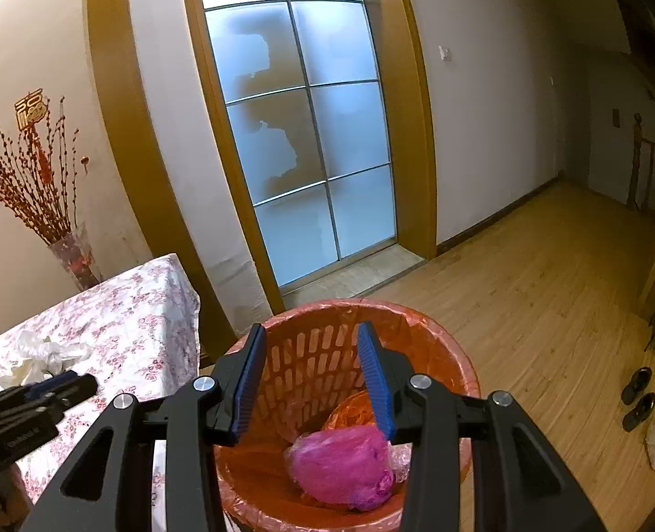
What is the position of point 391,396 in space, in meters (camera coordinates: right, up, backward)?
(0.019, -0.039, -0.076)

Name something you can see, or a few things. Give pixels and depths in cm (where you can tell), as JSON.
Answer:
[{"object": "orange slatted plastic bin", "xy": [459, 363], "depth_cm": 24.4}, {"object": "crumpled magenta plastic bag", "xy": [341, 468]}]

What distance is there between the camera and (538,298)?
1204 millimetres

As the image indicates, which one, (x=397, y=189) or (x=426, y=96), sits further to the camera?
(x=397, y=189)

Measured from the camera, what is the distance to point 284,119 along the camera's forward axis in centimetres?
120.2

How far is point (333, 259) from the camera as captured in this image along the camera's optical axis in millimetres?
1705

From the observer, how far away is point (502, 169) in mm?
1734

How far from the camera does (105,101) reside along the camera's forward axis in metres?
0.575

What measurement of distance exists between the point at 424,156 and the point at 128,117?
1.340 m

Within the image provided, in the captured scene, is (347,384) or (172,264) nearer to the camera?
(347,384)

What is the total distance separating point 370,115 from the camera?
54.69 inches

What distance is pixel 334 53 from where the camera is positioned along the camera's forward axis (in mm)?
1141

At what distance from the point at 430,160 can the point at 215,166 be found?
1052mm

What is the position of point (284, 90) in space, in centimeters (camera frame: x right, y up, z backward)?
(-19.6, 83.2, -113.3)

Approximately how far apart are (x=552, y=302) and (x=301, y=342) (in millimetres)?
1484

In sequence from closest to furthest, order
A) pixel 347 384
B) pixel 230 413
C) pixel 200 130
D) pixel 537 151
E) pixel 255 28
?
pixel 230 413, pixel 347 384, pixel 200 130, pixel 255 28, pixel 537 151

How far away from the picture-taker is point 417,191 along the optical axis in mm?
1491

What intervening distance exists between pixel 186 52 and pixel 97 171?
50.4cm
